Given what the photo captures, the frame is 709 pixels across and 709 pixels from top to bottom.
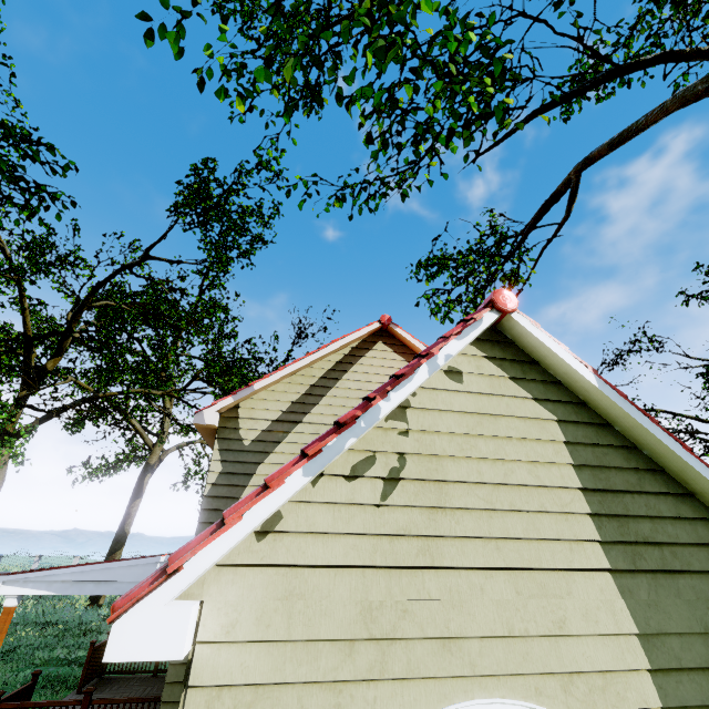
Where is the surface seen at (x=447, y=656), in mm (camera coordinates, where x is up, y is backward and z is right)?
(-2468, -2898, 756)

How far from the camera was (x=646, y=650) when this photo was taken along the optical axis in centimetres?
320

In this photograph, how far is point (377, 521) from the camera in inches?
129

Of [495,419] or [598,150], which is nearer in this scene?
[495,419]

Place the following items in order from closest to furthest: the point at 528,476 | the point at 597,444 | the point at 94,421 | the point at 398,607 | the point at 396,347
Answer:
the point at 398,607, the point at 528,476, the point at 597,444, the point at 396,347, the point at 94,421

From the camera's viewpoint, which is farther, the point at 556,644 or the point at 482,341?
the point at 482,341

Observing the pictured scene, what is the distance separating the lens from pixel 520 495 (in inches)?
144

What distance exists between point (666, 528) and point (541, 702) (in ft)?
7.41

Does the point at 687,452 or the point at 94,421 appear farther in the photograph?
the point at 94,421

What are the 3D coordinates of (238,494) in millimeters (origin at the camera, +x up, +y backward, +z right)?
(-3024, -7648, -2498)

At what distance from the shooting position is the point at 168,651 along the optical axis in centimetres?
239

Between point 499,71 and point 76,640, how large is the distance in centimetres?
2315

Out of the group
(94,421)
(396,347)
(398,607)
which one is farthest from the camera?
(94,421)

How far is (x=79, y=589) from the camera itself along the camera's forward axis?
649 cm

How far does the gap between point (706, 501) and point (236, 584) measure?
16.6 ft

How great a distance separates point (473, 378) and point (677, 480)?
8.51ft

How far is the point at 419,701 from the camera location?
273 centimetres

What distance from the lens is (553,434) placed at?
4.06 m

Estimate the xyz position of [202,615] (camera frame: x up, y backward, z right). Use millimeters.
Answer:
(-2007, -2727, -1172)

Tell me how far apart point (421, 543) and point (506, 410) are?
1779mm

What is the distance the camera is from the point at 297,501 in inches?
128

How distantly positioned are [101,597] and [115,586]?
2101cm

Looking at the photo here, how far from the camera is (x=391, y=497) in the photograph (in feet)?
11.2
